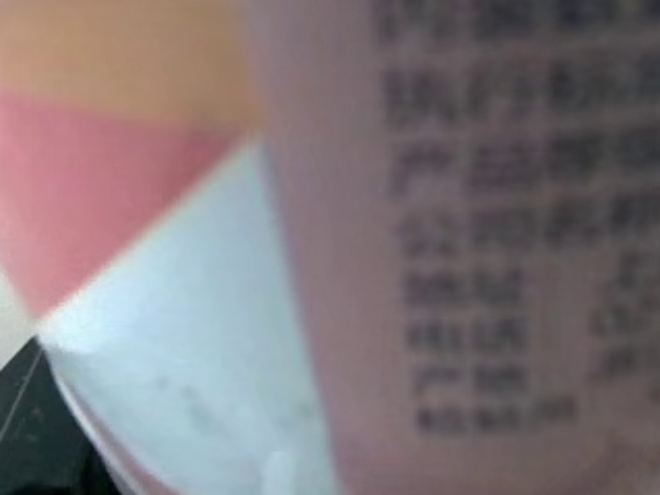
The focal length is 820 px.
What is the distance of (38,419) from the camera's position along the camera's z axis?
70 millimetres

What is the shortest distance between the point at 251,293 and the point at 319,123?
0.012 meters

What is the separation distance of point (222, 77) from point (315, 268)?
0.042ft

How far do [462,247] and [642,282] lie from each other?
12mm

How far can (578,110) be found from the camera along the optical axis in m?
0.045

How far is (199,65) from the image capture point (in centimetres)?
4.6

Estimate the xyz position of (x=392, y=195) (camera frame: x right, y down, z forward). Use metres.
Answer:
(0.004, -0.003, 0.047)

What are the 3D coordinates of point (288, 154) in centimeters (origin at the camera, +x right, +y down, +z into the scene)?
(-0.2, -0.5, 4.7)

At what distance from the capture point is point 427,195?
0.154 feet

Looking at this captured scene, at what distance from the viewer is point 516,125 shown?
0.148ft

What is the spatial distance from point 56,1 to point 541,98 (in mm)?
29

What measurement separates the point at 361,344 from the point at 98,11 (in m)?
0.026

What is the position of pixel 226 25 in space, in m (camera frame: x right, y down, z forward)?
(-0.006, -0.012, 0.045)

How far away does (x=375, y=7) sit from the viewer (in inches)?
1.69

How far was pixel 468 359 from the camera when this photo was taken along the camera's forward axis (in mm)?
52

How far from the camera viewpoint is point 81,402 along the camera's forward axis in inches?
2.53

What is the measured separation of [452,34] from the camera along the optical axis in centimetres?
4.3
